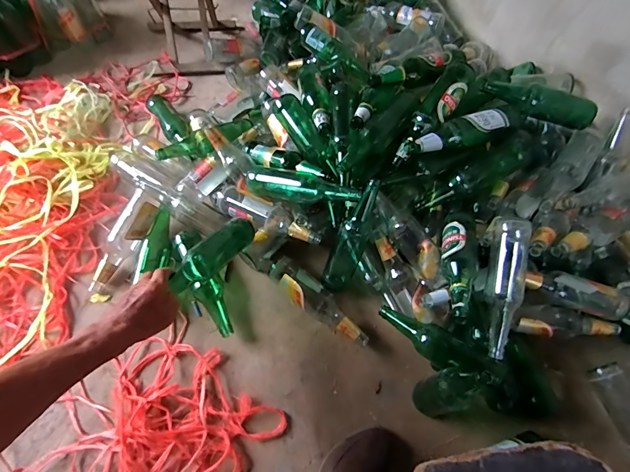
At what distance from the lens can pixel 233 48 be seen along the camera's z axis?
4.052 feet

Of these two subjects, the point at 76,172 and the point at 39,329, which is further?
the point at 76,172

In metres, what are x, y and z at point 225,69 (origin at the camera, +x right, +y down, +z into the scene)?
(-0.296, -0.558, 1.215)

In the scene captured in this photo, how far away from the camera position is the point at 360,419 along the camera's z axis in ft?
2.329

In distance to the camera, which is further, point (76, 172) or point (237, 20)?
point (237, 20)

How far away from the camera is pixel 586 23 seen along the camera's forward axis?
84.4 centimetres

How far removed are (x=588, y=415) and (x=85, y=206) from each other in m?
1.271

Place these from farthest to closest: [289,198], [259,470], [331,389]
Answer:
[289,198], [331,389], [259,470]

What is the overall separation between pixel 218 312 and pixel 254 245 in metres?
0.170

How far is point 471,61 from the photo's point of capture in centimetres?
98.4

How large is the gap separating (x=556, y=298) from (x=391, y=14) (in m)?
1.042

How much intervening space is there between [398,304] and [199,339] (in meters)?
0.447

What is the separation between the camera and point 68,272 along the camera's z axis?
86.1 centimetres

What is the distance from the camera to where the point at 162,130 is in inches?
41.19

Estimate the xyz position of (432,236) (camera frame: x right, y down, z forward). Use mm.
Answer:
(279, 0, 824)

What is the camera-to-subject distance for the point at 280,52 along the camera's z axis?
1.155 meters

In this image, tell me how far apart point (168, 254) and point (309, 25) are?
77.5 cm

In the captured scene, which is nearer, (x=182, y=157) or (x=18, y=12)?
(x=182, y=157)

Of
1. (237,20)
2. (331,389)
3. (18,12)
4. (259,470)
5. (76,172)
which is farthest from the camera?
(237,20)

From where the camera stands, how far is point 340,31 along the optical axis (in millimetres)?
1147

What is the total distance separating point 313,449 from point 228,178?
64.8 centimetres

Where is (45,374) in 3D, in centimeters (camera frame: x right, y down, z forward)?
(-28.4, 14.7, 39.5)

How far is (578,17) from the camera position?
2.826 feet
